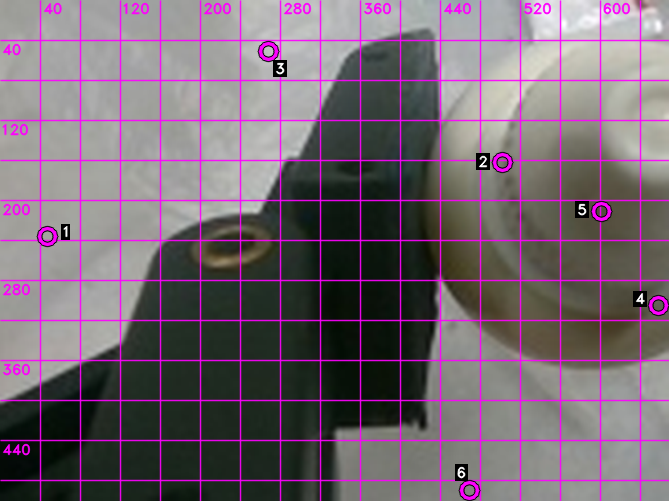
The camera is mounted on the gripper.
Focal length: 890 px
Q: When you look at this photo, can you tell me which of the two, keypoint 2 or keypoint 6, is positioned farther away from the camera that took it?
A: Keypoint 6
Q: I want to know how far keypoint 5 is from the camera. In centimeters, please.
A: 7.8 cm
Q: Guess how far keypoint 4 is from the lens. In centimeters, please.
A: 8.8 cm
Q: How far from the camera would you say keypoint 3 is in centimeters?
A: 23.3 cm
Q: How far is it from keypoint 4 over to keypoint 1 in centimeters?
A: 15.9 cm
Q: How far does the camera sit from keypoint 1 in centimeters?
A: 21.5 cm
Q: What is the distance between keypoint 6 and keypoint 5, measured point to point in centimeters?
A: 10.6 cm
